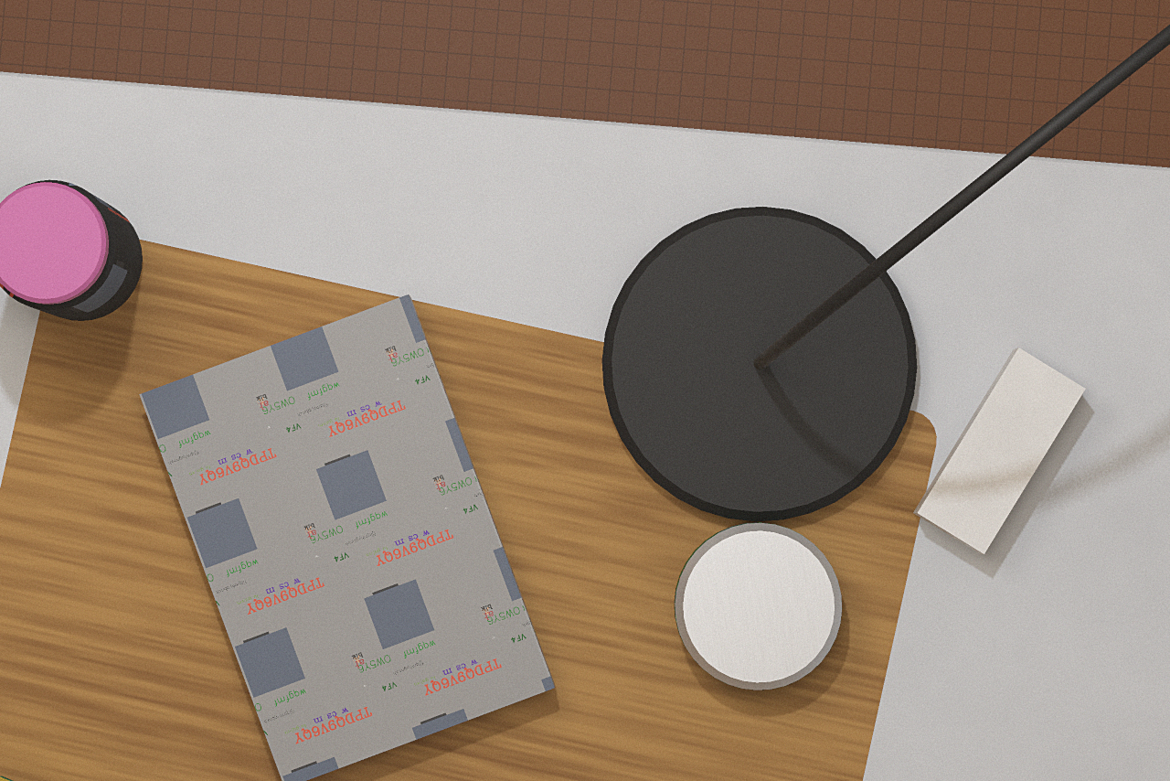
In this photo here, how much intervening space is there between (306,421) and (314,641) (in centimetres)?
11.2

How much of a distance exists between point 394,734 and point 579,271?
25.8cm

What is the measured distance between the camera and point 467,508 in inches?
83.35

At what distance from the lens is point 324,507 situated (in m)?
2.117

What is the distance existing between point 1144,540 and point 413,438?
381 millimetres

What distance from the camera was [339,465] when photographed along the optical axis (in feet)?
6.949

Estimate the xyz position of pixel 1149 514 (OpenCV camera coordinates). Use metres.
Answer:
(0.292, 0.064, 2.143)

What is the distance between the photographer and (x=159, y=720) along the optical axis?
84.31 inches

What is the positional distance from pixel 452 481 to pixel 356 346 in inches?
3.34

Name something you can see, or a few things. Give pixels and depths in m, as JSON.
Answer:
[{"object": "jar", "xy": [67, 251], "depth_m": 2.002}, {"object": "book", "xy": [347, 540], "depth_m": 2.117}]

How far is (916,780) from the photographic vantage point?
214.0cm

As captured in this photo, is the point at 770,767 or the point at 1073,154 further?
the point at 1073,154

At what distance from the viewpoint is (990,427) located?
2115 mm

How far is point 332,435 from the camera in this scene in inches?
83.40

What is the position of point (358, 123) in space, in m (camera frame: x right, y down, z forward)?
(-0.117, -0.139, 2.150)

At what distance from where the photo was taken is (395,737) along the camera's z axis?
2.114m

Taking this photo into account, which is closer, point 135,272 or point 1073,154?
point 135,272
